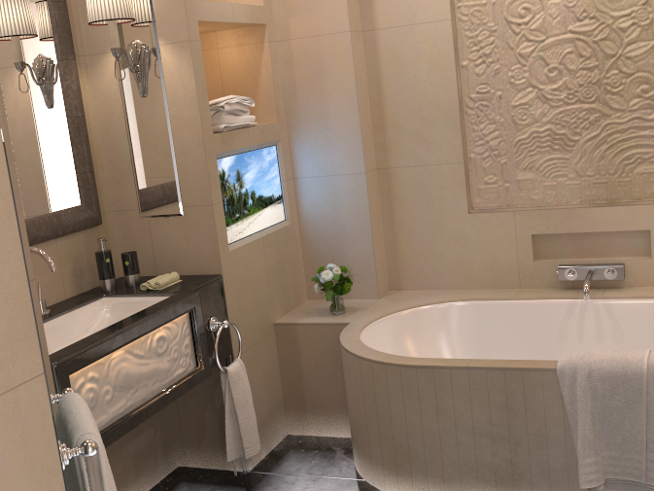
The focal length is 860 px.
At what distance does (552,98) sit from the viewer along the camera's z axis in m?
3.74

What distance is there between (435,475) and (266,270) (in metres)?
1.20

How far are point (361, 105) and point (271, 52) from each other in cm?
48

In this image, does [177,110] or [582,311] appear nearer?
[177,110]

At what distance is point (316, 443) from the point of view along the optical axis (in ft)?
12.6

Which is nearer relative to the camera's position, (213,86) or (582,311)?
(582,311)

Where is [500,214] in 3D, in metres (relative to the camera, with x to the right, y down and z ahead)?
(0.79, -0.14, 3.91)

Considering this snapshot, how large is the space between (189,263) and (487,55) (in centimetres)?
159

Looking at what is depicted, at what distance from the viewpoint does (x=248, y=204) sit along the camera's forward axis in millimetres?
3736

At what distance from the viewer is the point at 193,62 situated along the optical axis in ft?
10.9

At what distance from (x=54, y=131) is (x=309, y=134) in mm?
1205

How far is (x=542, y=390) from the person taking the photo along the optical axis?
2911 millimetres

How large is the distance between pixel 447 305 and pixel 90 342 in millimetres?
1774

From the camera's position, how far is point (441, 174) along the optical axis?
3982 millimetres

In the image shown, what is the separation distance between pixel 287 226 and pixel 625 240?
1524 mm

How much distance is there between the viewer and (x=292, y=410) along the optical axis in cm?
394

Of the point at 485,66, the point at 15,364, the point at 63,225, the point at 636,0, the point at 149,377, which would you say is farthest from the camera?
the point at 485,66

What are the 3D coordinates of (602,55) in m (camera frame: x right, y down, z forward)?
(1.17, -0.80, 3.63)

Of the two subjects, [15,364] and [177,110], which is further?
[177,110]

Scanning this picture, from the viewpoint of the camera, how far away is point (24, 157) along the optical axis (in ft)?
10.3

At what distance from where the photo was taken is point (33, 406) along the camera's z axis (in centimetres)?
130

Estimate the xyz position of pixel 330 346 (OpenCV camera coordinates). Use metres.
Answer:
(0.02, 0.44, 3.79)

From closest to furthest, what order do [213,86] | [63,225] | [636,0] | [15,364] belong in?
[15,364] → [63,225] → [636,0] → [213,86]
